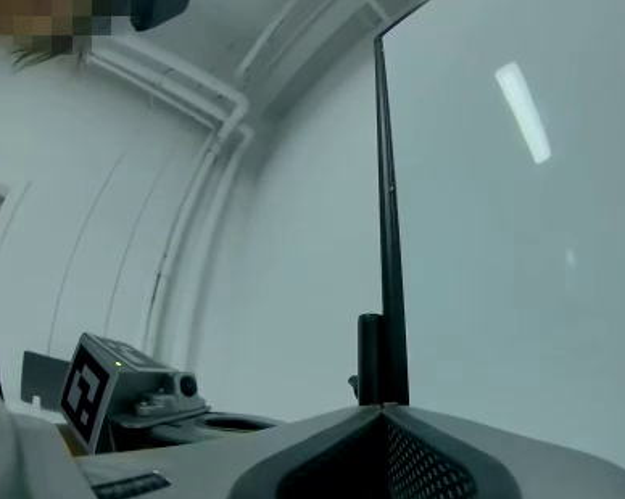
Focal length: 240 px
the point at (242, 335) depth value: 1.179 m.
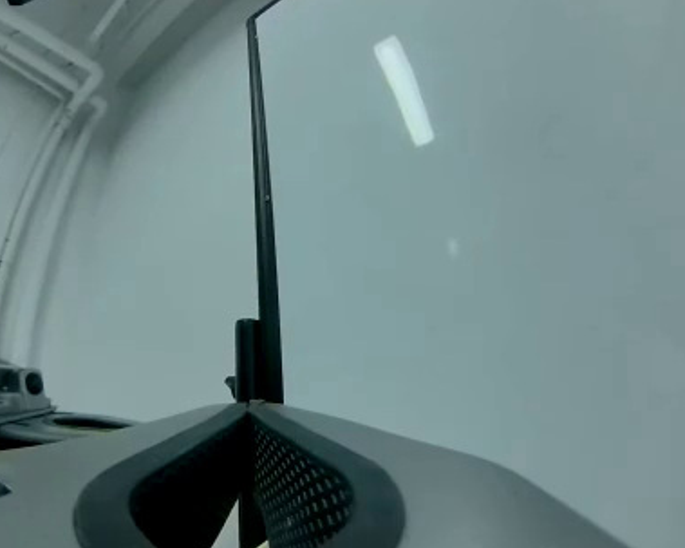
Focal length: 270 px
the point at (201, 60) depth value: 1.050 m.
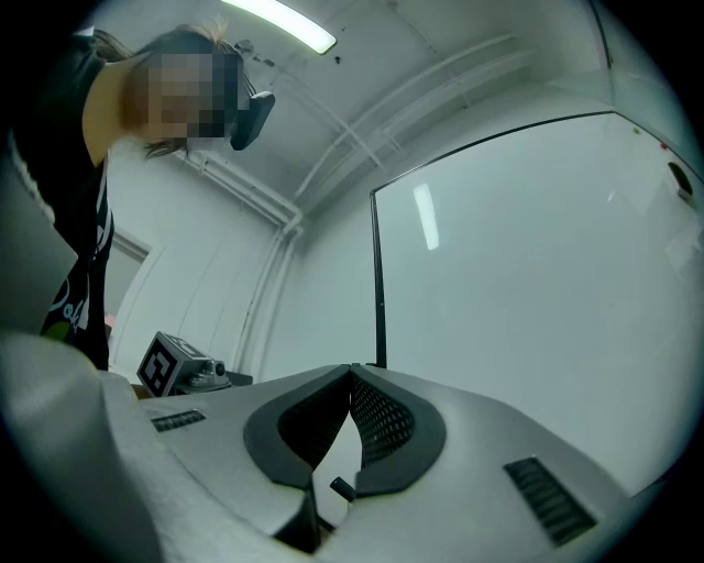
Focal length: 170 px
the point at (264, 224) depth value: 1.704 m.
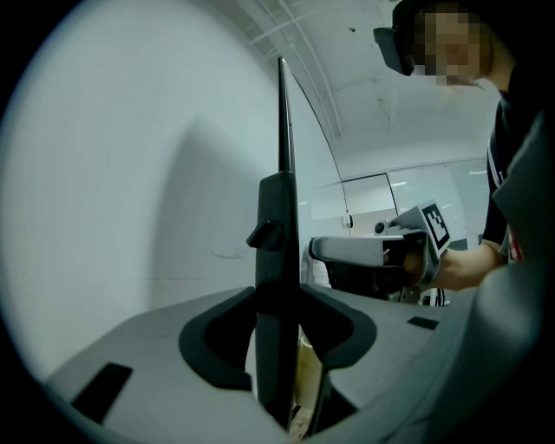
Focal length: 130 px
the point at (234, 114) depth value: 0.439 m.
